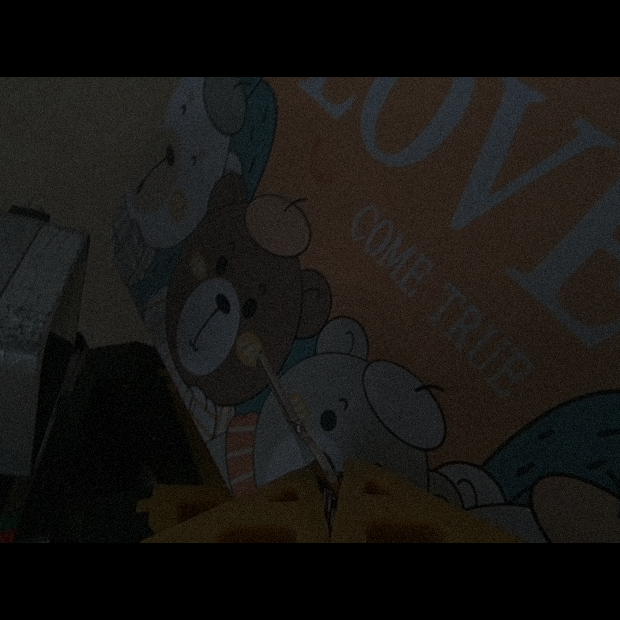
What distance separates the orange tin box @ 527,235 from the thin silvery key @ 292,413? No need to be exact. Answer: About 5 centimetres.
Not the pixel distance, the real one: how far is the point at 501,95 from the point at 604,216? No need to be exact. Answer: About 3 centimetres.
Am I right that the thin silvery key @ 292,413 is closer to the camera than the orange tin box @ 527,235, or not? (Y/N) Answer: N.
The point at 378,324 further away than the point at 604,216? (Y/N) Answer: Y.
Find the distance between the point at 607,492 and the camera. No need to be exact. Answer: About 7 centimetres.
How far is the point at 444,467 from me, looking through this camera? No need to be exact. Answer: About 9 centimetres.
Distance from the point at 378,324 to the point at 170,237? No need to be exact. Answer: About 7 centimetres.
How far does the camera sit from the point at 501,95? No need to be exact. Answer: About 8 centimetres.
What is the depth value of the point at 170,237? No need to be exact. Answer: About 14 centimetres.
